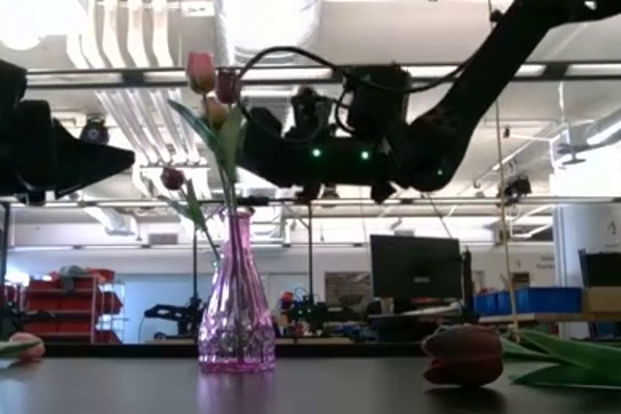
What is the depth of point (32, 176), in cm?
36.8
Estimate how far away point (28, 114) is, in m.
0.36
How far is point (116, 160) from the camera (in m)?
0.46
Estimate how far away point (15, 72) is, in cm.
42.2
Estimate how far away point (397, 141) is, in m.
0.54
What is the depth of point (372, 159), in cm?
57.5
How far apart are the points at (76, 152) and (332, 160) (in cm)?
29.2
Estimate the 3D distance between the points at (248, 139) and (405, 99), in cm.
18.1
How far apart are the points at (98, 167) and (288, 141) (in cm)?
26.4
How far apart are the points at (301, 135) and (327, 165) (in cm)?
5.6
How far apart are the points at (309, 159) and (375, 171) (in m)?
0.08
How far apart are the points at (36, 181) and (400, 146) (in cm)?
35.8
